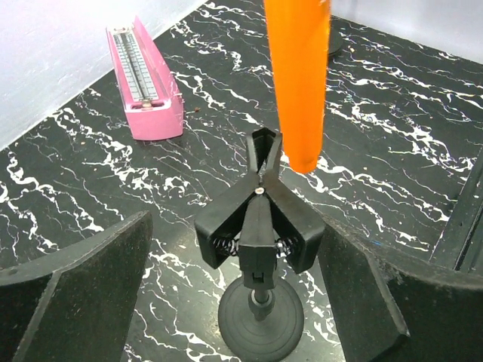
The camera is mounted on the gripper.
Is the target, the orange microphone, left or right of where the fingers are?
right
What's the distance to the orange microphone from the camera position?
0.147 metres
